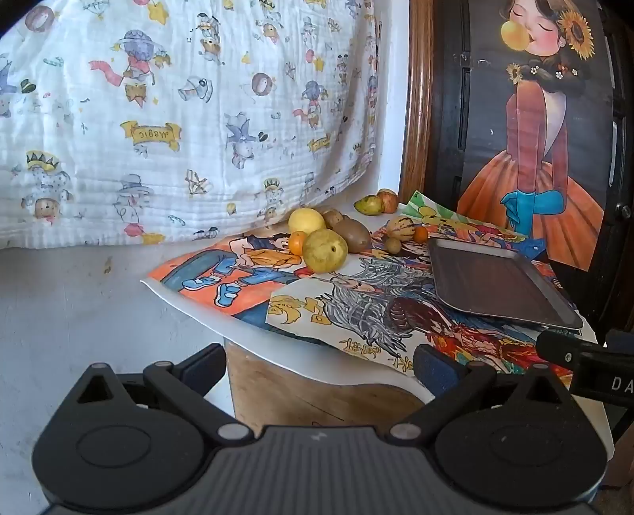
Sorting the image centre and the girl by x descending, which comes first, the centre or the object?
The object

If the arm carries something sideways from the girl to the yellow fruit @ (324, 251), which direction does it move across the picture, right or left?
Left

